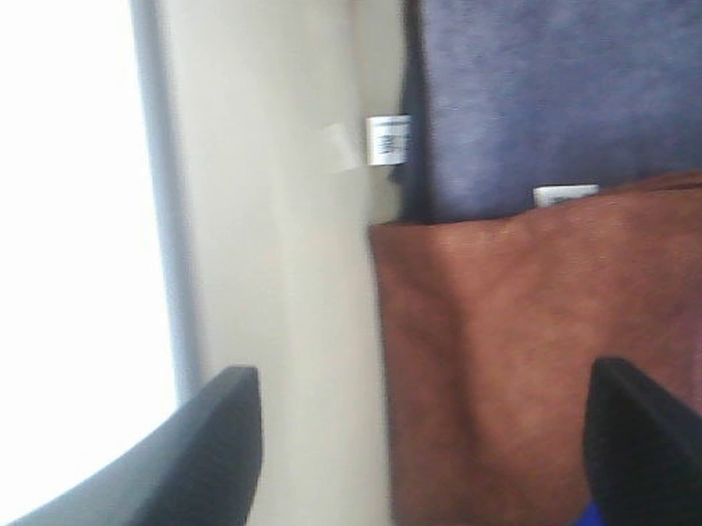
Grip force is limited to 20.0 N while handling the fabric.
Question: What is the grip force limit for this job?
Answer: 20.0 N

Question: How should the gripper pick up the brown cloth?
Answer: Pinch a corner or edge of the fabric and lift slowly so the cloth beside it isn't dragged along.

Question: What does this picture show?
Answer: It shows a close view of brown and bluish-grey cloths on a pale surface, with dark gripper fingers at the bottom.

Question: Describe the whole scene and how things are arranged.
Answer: A brown cloth lies on a pale surface, next to a bluish-grey cloth at the upper right. Small white tags show near the cloths, and the left side of the view is bright white beyond the edge of the surface. Two dark gripper fingers reach in from the bottom corners, with a bit of bright blue by the right one.

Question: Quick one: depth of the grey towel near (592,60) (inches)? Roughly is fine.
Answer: 13 inches

